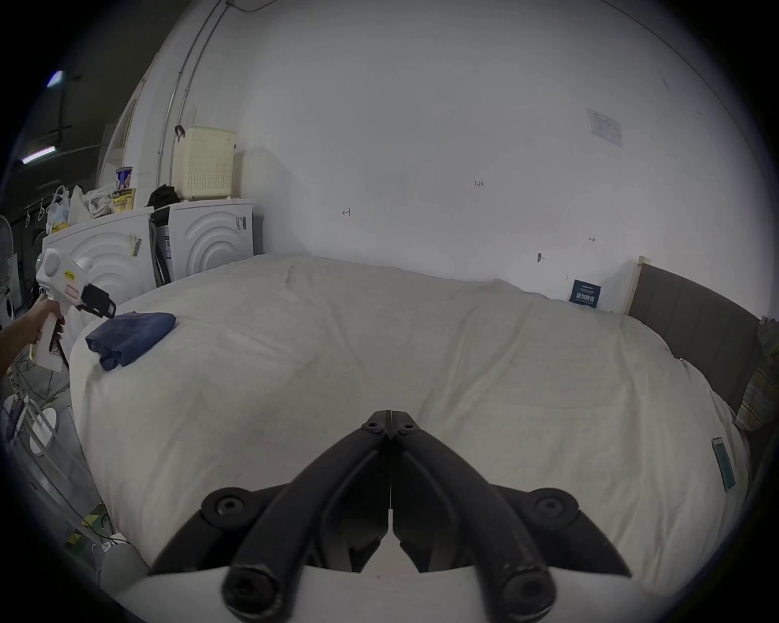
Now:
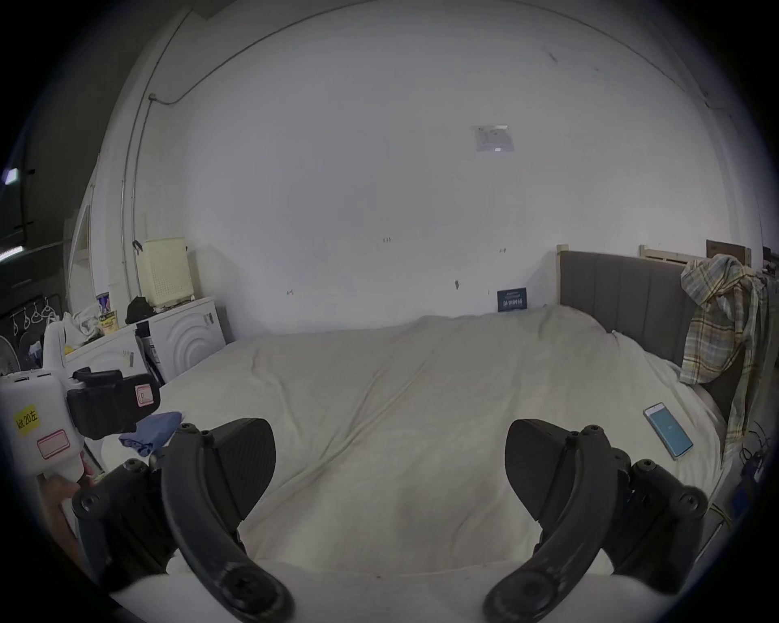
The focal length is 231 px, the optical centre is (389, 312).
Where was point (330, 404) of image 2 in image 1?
[410, 348]
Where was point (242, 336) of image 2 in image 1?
[275, 251]
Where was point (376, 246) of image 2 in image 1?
[465, 187]
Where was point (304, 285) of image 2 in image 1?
[367, 208]
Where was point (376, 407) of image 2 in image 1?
[479, 367]
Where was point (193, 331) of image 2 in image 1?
[219, 232]
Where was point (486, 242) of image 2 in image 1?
[579, 225]
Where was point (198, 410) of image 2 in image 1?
[203, 318]
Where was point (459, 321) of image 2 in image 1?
[534, 297]
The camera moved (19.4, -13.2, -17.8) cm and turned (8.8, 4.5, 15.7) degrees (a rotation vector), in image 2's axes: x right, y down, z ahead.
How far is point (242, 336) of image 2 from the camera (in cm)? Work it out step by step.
Same point in image 1: (275, 251)
Lens distortion: too large to triangulate
Estimated depth ~ 148.5 cm
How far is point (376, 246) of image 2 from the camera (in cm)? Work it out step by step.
Same point in image 1: (465, 187)
Lens distortion: too large to triangulate
Estimated depth ~ 119.3 cm
